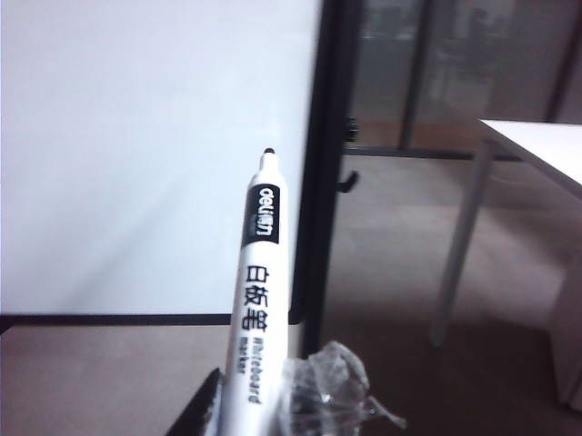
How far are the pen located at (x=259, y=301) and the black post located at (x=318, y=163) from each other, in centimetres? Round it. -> About 30 cm apart.
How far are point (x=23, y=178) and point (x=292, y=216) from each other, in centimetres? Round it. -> About 26 cm apart.
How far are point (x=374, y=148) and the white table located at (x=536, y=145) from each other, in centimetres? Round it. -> About 226 cm apart.
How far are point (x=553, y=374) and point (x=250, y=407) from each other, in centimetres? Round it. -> About 158 cm apart.
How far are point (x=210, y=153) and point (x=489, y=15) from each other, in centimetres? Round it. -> About 299 cm apart.
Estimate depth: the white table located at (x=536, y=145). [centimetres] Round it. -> 92 cm, roughly.
